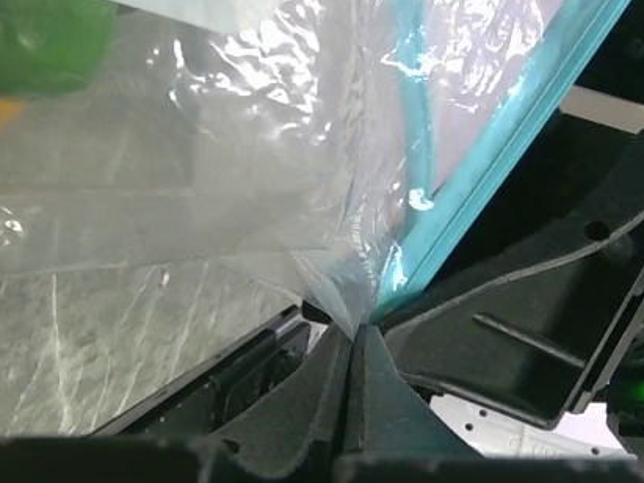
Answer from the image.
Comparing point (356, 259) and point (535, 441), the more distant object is point (535, 441).
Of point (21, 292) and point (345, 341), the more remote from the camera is point (21, 292).
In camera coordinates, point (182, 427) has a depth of 41.9 centimeters.
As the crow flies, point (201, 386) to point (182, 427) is 3.0 centimeters.
